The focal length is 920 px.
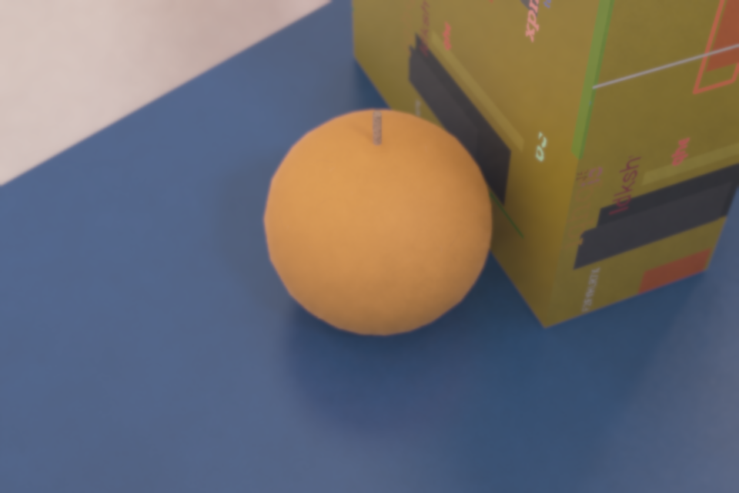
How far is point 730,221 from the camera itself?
0.32 metres

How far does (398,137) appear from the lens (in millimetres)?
258

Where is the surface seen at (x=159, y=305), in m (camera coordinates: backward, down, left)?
(-0.299, 0.019, 0.068)

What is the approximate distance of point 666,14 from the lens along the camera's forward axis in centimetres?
21.4

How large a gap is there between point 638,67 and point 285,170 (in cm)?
10.1

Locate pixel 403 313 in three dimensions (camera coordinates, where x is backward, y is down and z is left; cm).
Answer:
(-25.9, 1.9, -1.0)

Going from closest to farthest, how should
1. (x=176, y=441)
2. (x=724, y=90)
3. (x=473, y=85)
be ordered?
1. (x=724, y=90)
2. (x=176, y=441)
3. (x=473, y=85)

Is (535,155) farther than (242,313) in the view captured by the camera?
No

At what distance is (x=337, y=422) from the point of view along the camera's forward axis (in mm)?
268

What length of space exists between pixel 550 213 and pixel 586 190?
0.053 ft

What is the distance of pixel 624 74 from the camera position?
22.3 centimetres

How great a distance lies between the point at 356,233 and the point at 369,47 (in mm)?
142

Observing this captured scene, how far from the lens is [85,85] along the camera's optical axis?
498 millimetres

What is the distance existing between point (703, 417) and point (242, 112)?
8.05 inches

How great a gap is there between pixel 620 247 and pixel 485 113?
0.06 m

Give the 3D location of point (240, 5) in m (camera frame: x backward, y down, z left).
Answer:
(-0.551, -0.144, 0.077)

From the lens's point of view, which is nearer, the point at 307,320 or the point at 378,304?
the point at 378,304

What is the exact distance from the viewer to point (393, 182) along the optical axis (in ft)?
0.81

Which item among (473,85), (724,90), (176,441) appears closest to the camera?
(724,90)

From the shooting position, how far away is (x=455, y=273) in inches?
10.14

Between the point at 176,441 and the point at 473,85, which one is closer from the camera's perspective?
the point at 176,441

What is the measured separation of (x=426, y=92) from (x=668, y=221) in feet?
0.32

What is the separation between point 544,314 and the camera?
28.6 cm
